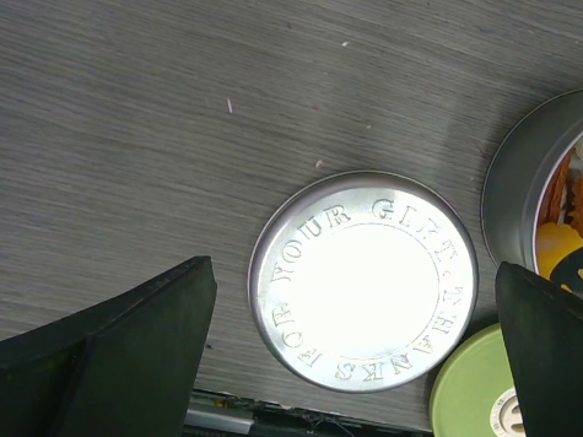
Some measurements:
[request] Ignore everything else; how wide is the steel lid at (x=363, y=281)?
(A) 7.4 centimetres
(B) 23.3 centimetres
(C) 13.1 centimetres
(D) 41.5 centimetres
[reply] C
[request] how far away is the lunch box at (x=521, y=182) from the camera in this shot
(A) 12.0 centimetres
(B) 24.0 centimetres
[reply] B
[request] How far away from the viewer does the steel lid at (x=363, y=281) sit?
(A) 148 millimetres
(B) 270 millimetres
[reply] B
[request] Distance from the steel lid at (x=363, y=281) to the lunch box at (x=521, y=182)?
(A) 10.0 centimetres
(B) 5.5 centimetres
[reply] A
